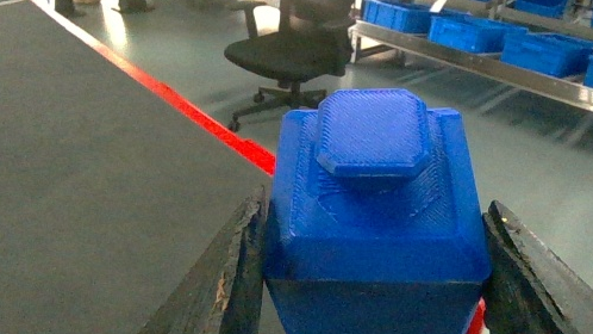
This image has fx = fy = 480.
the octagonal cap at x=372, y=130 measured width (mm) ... 20
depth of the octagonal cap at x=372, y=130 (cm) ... 8.7
